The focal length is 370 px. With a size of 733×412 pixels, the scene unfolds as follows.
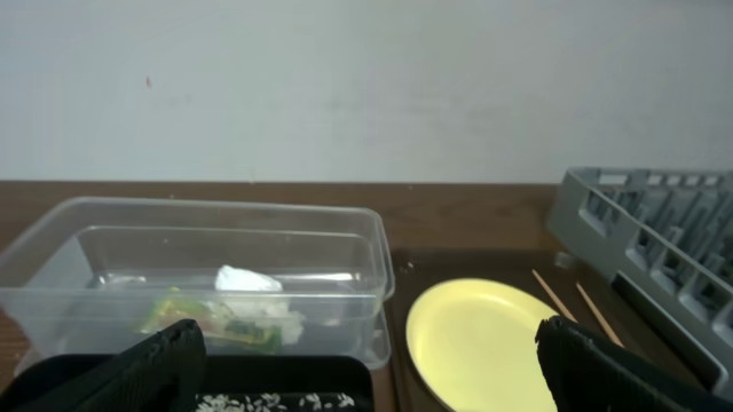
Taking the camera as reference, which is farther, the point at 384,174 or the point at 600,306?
the point at 384,174

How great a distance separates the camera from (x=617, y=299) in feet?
1.500

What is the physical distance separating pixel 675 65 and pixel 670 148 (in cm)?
17.3

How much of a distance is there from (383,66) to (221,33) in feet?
0.779

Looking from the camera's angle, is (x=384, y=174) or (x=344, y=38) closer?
(x=344, y=38)

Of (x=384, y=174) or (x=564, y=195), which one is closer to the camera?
(x=564, y=195)

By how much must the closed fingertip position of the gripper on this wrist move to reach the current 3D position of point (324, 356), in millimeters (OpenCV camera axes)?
(-36, 92, 217)

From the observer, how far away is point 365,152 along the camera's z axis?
0.643 metres

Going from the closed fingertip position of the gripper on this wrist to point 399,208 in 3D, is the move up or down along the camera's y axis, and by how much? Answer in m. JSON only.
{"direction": "up", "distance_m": 0.030}

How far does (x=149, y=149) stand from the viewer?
1.902 ft

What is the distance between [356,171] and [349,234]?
267mm

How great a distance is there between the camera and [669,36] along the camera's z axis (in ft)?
2.060

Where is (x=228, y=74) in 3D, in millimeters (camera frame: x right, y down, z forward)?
(-207, -194, 546)

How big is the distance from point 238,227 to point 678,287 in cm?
48.7

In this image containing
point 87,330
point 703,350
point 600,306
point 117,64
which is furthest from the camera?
point 117,64

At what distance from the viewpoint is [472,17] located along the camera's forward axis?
562 mm

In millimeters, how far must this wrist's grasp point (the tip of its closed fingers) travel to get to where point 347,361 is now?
239

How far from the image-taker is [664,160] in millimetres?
762

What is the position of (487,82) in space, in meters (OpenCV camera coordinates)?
(0.196, -0.206, 0.617)

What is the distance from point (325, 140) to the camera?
620 millimetres

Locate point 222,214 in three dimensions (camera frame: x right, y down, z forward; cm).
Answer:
(-15.3, 0.8, 38.7)

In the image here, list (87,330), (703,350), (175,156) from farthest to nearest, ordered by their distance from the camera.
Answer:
(175,156)
(703,350)
(87,330)

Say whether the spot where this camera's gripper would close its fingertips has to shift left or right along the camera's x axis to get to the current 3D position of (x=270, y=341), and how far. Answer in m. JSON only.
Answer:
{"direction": "left", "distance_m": 0.084}

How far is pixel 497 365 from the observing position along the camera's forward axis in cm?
36.6

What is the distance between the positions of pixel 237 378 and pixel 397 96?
0.464m

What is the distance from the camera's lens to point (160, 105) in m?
0.551

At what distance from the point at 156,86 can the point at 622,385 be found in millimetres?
625
